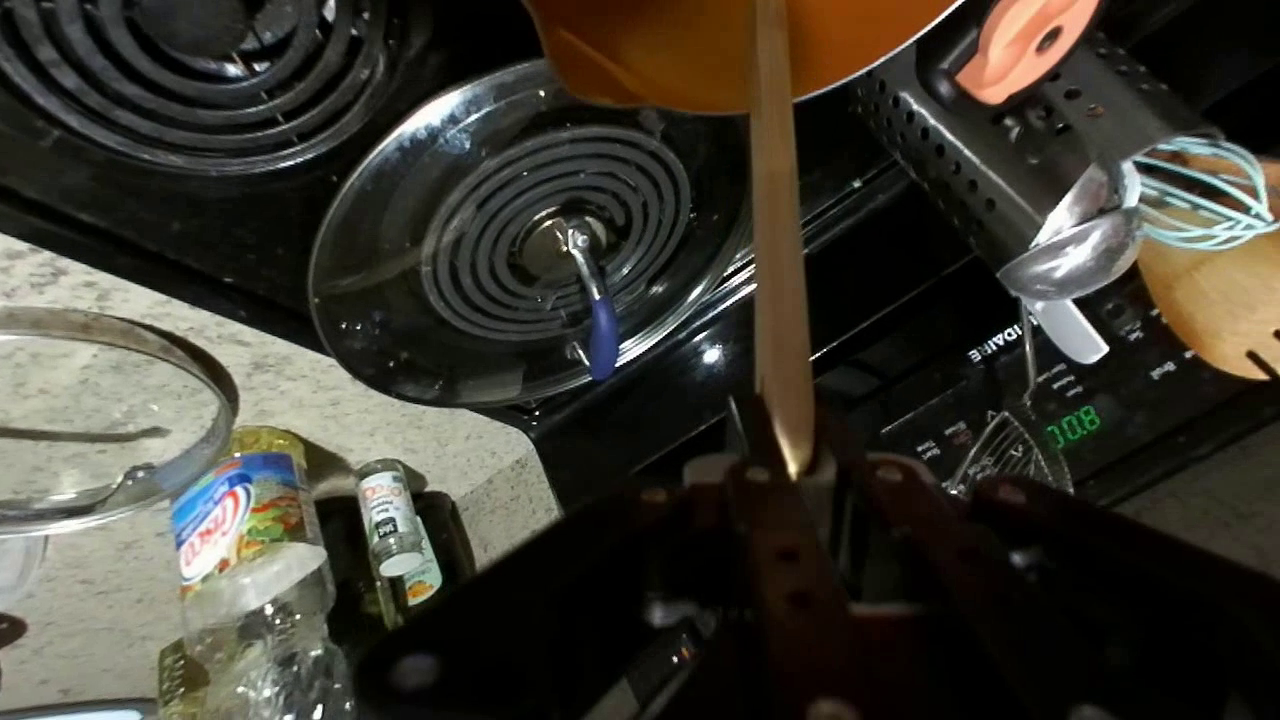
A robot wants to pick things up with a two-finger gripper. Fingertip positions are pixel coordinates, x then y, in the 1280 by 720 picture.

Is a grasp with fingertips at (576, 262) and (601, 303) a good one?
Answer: No

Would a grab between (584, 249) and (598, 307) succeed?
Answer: No

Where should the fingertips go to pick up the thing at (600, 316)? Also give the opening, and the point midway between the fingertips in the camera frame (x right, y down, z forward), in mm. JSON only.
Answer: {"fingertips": [[561, 309], [617, 295]], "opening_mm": 37, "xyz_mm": [-34, -36, 447]}

